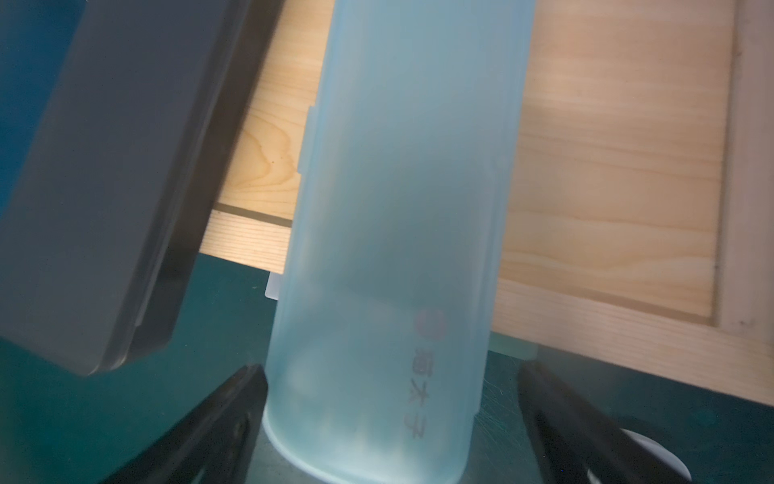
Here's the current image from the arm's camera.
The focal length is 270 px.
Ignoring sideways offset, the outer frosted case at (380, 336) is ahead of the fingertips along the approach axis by 0.5 cm.
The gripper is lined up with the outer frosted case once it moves 0.3 cm to the left and 1.6 cm up.
